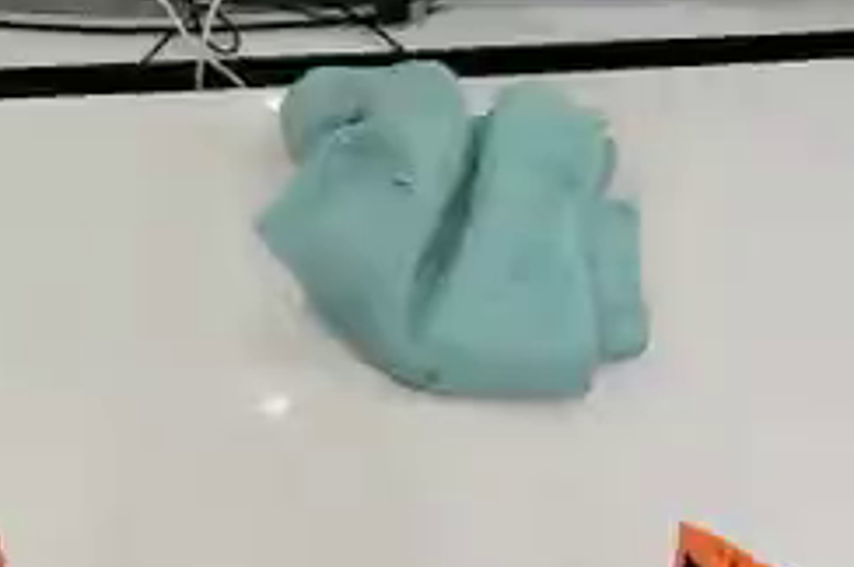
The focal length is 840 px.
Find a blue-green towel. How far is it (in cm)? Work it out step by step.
Location: (456, 243)
Edge pixels: (260, 231), (638, 231)
Size in the image = 638 - 260 = 378 px
True size ≈ 18.8 cm
Distance from the camera = focal length * true size / size in the image = 840 * 18.8 / 378 = 41.8 cm
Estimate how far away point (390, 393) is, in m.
0.354
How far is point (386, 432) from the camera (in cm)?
34.1
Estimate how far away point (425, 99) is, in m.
0.418
